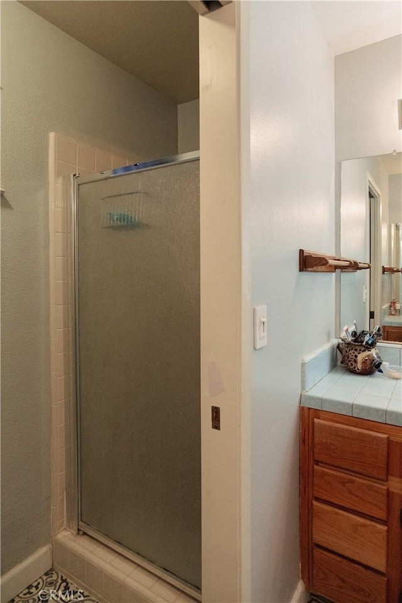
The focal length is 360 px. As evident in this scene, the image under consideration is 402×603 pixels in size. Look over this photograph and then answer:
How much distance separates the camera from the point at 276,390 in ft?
4.02

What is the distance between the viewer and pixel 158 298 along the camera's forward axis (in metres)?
1.36

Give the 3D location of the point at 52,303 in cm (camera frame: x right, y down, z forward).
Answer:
(-69, 1, 166)

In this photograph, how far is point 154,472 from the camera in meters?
1.40

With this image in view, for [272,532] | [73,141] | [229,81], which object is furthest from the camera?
[73,141]

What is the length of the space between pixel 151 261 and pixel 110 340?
42cm

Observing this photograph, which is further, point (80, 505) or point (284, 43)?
point (80, 505)

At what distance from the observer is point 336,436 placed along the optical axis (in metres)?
1.36

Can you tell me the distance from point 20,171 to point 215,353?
1.19 metres

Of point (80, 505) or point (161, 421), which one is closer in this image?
point (161, 421)

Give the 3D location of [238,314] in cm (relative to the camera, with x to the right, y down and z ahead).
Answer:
(10, 4, 98)

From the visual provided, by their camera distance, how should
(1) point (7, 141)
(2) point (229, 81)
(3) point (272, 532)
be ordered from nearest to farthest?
(2) point (229, 81) < (3) point (272, 532) < (1) point (7, 141)

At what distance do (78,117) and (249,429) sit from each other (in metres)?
1.65

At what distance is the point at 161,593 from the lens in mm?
1330

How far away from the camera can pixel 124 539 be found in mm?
1515

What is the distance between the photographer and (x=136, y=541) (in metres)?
1.47

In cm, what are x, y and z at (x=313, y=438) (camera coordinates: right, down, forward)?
(45, 55, 143)

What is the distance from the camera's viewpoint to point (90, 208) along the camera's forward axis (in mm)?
1600

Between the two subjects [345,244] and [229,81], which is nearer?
[229,81]

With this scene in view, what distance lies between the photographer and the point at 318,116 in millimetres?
1677

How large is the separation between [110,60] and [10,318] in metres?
1.47

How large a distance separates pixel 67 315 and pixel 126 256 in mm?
470

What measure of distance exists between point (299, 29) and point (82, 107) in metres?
1.05
